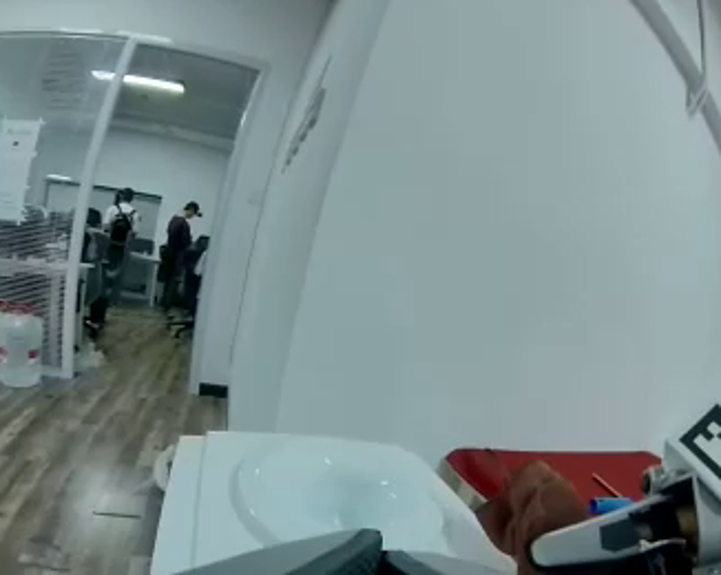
**Question:** Verify: the surface at column 361, row 149 has smaller depth from the camera than the cloth seen at column 558, row 505. (Y/N)
**Answer:** N

**Question:** Would the surface at column 211, row 545 be farther from the viewpoint than the surface at column 412, row 403? (Y/N)
**Answer:** N

**Question:** Estimate depth: the surface at column 133, row 496. Answer in centimeters. Answer in a sentence.
**Answer:** It's about 107 centimeters away.

**Question:** Of the surface at column 87, row 454 and the surface at column 556, row 138, which is a longer way from the camera? Tell me briefly.
**Answer:** Farther: the surface at column 87, row 454

**Question:** Length of the straight line joining the cloth seen at column 558, row 505 and the surface at column 633, row 520 (centimeters)? Tell me briefly.
**Answer:** About 6 centimeters apart.

